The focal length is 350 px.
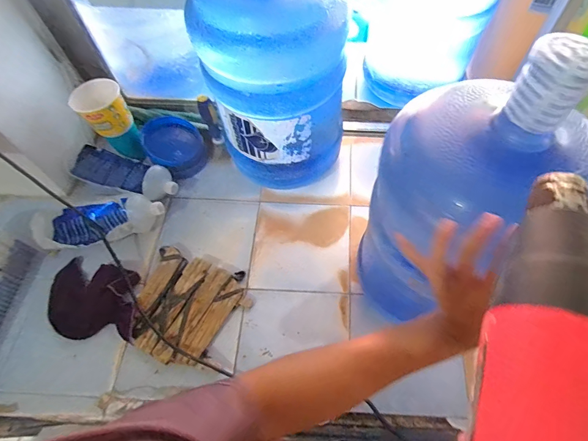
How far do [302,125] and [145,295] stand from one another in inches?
16.88

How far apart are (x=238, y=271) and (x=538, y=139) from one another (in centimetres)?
54.2

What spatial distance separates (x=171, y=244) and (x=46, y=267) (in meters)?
0.243

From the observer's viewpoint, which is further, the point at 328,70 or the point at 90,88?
the point at 90,88

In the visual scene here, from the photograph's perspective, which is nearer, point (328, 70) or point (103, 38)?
point (328, 70)

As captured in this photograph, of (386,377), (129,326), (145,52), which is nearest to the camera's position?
(386,377)

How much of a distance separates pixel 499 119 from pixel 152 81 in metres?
0.773

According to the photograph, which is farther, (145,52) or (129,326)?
(145,52)

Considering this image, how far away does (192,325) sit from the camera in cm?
64.8

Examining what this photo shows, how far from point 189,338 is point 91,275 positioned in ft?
0.786

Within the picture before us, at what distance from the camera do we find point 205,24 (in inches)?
19.67

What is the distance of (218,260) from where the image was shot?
721 mm

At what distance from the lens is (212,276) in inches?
27.13

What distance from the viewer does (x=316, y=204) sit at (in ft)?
2.593

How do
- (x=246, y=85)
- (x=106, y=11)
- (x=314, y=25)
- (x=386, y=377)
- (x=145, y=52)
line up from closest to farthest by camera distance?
(x=386, y=377) → (x=314, y=25) → (x=246, y=85) → (x=106, y=11) → (x=145, y=52)

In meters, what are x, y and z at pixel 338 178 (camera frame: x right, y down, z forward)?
(0.113, -0.105, 0.872)

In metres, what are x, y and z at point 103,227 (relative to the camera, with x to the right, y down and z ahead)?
(-0.401, 0.016, 0.779)

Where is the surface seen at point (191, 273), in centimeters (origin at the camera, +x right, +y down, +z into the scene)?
(-19.5, 10.2, 69.6)

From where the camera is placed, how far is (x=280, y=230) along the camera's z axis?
2.479ft

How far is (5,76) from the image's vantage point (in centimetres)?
74.5

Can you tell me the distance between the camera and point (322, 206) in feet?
2.579

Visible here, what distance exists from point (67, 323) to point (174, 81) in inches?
22.16

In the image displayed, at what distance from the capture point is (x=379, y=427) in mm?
567
